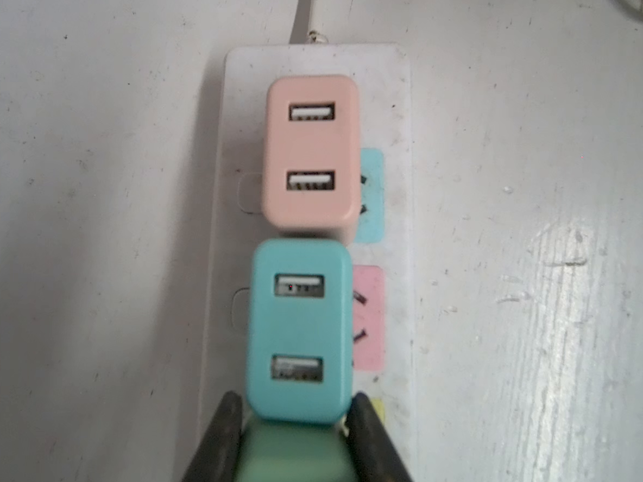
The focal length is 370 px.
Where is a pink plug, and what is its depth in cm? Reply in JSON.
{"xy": [311, 152], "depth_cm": 9.6}
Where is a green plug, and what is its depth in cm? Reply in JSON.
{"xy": [295, 475], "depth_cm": 7.3}
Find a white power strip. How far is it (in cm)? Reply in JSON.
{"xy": [395, 108], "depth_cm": 14.4}
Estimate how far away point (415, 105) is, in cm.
17.4
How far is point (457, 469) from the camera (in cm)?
14.6
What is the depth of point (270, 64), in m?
0.154
